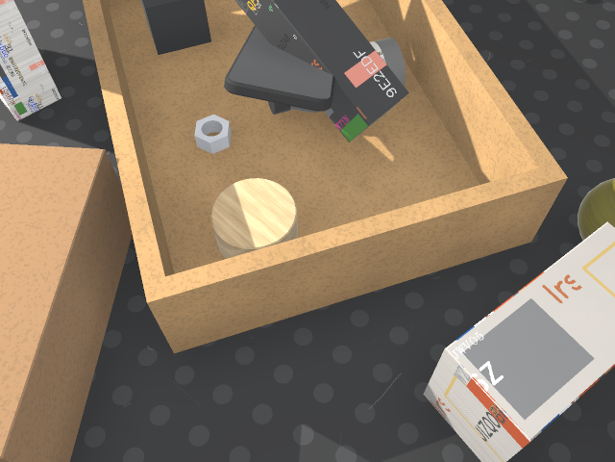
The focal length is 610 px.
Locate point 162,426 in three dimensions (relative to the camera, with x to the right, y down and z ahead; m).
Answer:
(-0.088, 0.119, 0.371)

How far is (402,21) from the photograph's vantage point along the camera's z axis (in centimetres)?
51.7

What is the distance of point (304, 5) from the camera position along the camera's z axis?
0.429 meters

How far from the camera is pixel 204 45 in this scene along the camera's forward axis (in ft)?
1.797

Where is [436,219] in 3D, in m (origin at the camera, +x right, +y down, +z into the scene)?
(0.077, -0.007, 0.363)

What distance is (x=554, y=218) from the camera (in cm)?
44.8

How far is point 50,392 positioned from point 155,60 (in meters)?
0.316

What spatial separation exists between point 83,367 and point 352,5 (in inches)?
15.76

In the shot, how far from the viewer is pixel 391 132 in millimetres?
490

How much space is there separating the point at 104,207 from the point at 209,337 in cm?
10.7

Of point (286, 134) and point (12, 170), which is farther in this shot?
point (286, 134)

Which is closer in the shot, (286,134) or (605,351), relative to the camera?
(605,351)

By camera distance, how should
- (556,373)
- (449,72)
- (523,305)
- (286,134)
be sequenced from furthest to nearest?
(286,134), (449,72), (523,305), (556,373)

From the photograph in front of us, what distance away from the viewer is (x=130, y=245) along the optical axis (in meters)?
0.440

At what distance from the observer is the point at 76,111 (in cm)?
51.1

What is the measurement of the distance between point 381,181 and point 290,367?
160mm

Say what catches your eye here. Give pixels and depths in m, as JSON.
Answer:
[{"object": "phone", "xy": [278, 76], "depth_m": 0.402}, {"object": "cylinder", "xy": [253, 217], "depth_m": 0.413}, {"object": "nut", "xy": [211, 127], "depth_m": 0.488}]

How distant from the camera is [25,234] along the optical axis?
35.0cm
